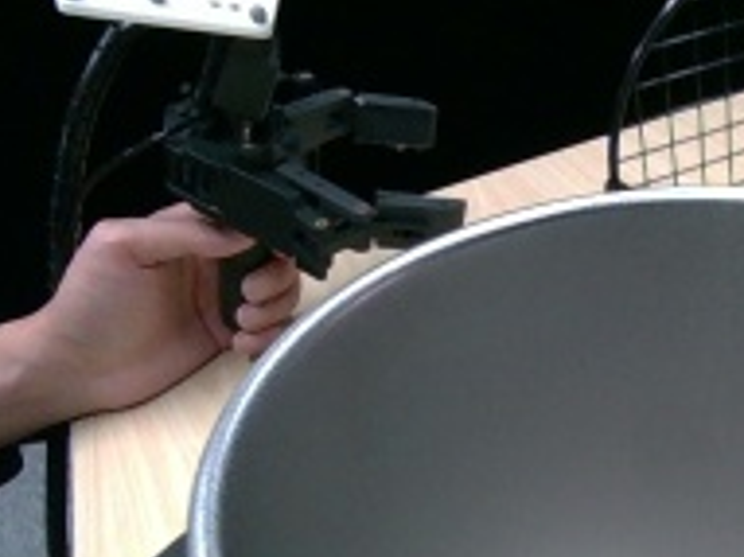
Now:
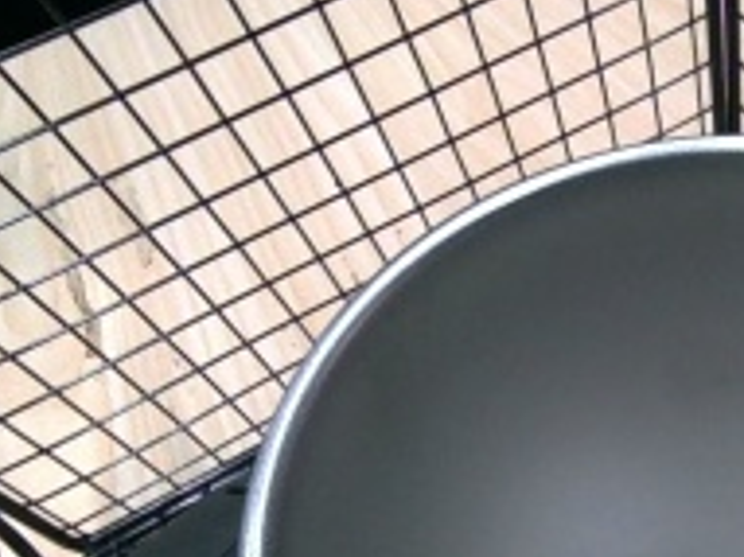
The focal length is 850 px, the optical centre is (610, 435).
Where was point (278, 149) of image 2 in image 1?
hidden
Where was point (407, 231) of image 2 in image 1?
out of view
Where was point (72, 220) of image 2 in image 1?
hidden
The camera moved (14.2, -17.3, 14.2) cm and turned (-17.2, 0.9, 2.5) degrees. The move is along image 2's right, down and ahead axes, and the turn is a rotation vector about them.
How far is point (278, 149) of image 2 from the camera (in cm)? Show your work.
Same point in image 1: hidden, so can't triangulate
Depth: about 30.5 cm
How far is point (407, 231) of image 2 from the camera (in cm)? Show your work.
Same point in image 1: out of view, so can't triangulate
Depth: about 27.4 cm
